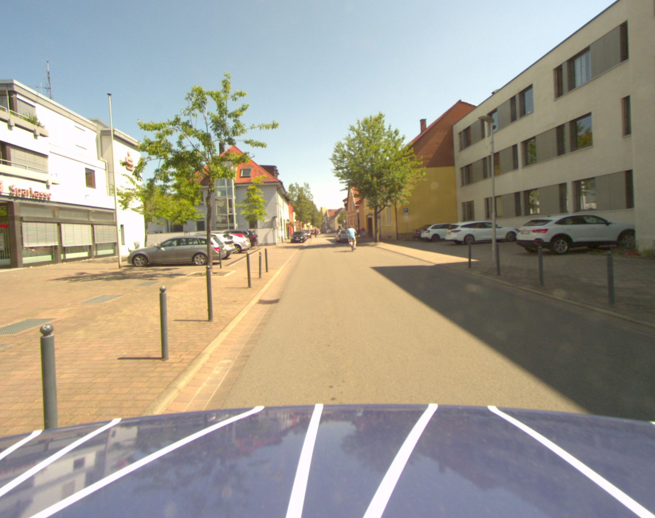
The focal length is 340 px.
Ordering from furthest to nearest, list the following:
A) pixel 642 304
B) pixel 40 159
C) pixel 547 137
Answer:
pixel 547 137 > pixel 40 159 > pixel 642 304

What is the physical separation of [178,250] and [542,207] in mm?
21200

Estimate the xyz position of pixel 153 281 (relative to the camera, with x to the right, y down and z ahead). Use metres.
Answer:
(-6.30, 0.79, 12.13)

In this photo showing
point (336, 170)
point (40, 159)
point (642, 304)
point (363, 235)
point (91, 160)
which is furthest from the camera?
point (363, 235)

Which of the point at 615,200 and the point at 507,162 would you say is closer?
the point at 615,200

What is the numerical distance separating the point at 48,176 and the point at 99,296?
47.1 ft

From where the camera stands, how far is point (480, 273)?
10861mm

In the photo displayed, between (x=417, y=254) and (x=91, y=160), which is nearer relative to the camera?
(x=417, y=254)

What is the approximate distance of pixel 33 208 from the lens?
16923mm

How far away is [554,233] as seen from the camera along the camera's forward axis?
43.2 feet

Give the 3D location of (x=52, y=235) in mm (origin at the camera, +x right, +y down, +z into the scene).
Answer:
(-15061, -1312, 18056)

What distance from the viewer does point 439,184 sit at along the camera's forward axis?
3266 cm

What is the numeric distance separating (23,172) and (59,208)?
304 cm

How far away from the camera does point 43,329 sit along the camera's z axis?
244 inches

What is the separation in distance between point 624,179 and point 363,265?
12.6m

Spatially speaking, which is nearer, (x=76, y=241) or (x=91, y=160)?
(x=76, y=241)

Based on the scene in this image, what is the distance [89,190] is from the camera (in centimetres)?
2228

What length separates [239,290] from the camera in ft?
32.8

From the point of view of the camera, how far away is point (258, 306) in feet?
26.4

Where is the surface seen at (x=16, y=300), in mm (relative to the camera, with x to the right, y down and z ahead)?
(-8462, 1108, 9056)

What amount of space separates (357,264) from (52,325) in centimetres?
1077

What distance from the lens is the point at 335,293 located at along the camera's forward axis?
8.81 metres

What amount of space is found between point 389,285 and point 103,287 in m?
9.11
